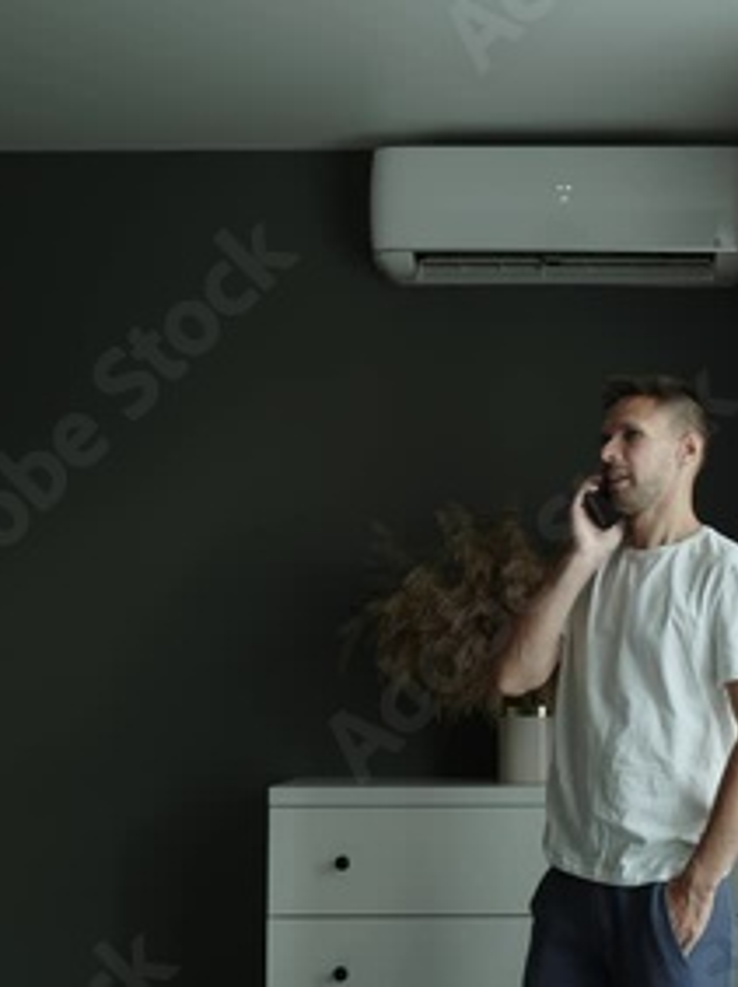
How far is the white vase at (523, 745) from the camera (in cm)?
389.5
